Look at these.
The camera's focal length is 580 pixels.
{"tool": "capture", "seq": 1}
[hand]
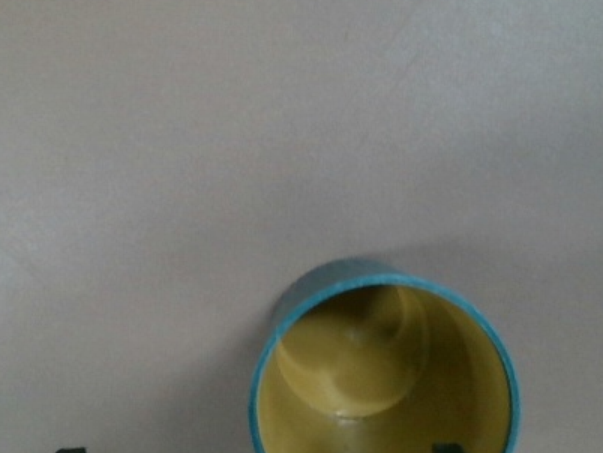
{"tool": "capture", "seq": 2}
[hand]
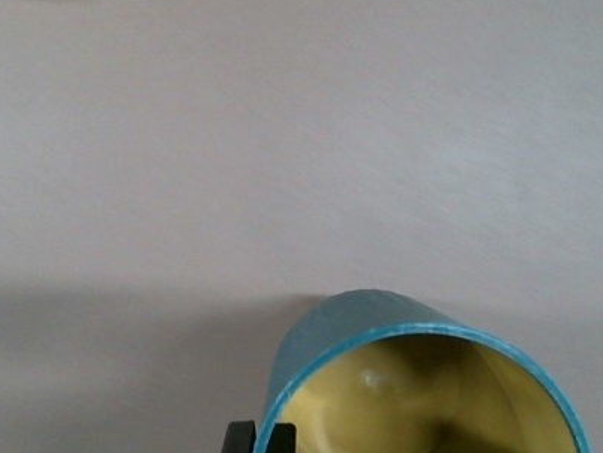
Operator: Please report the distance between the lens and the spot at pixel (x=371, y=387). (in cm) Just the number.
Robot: 21.8
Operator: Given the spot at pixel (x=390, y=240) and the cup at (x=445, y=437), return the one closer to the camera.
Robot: cup at (x=445, y=437)
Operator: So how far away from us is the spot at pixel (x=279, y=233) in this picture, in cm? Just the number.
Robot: 26.9
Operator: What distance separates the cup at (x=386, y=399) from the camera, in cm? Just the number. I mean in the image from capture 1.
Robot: 26.0
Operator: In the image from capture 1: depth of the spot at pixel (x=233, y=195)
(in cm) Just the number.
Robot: 26.5
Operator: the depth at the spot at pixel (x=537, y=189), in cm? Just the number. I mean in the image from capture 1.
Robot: 26.6
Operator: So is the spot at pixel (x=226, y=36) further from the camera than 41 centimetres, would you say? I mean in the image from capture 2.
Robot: no
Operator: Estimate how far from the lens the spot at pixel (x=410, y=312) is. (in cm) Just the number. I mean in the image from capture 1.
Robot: 26.0
